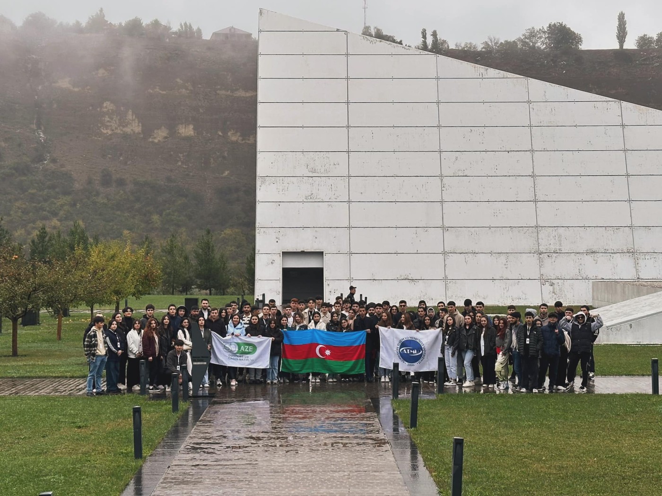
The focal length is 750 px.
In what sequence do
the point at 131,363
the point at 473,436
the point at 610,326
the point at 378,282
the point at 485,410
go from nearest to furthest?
1. the point at 473,436
2. the point at 485,410
3. the point at 131,363
4. the point at 610,326
5. the point at 378,282

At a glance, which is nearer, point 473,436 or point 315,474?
point 315,474

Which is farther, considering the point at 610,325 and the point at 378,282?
the point at 378,282

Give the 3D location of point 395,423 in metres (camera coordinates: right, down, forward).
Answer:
(1.15, 3.14, 13.29)

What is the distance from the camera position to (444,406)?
15.0m

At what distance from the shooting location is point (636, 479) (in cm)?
971

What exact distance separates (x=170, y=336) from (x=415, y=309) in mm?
22809

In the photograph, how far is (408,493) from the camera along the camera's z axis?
29.9 ft

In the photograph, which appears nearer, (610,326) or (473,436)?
(473,436)

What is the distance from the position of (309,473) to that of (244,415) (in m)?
4.39

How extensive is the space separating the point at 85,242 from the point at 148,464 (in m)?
70.8

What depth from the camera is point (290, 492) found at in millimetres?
9125

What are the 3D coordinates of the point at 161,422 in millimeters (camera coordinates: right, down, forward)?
(-3081, 3167, 13547)

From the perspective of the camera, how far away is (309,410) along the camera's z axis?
1477 centimetres

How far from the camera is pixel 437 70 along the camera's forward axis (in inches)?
1778

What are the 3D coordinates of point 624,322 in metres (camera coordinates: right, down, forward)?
(11.22, 2.86, 28.45)

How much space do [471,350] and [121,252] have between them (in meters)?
39.8

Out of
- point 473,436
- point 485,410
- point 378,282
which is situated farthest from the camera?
point 378,282

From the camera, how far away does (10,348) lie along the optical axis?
29.5 m

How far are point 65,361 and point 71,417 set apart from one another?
426 inches

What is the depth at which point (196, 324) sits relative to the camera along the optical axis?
1802 cm

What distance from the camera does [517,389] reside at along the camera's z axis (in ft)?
57.5

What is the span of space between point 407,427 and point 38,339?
980 inches
